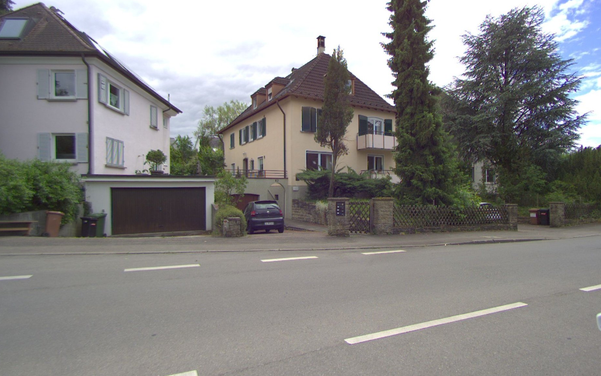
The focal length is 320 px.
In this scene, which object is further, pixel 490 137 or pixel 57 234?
pixel 490 137

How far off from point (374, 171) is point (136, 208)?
48.8 feet

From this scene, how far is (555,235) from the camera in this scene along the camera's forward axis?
510 inches

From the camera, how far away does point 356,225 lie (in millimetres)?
12671

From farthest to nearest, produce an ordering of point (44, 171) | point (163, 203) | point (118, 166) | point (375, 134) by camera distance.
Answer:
point (375, 134), point (118, 166), point (163, 203), point (44, 171)

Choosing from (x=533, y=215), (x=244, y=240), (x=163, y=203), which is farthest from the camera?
(x=533, y=215)

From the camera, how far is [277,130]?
2225 centimetres

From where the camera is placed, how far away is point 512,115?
2441cm

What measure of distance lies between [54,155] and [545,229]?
23274 mm

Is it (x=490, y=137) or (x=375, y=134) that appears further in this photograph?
(x=490, y=137)

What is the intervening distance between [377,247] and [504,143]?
19884mm

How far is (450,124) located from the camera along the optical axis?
87.4ft

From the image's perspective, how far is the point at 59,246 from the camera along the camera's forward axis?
8.50 metres

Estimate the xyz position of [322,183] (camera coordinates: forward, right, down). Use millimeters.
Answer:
(20673, 1419, -285)

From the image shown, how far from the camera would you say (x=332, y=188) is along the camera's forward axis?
21.0 m

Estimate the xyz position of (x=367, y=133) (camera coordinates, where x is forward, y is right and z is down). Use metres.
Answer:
(22.44, 4.69, -3.66)

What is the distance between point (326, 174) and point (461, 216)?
8.00 m

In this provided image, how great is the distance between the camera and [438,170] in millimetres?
14526

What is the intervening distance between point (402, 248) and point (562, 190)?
16730 mm

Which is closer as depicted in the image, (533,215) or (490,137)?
(533,215)

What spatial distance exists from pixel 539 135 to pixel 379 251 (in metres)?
20.9

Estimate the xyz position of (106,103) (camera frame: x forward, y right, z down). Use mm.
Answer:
(16338, -9854, -4153)

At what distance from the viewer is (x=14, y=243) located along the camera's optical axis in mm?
8742
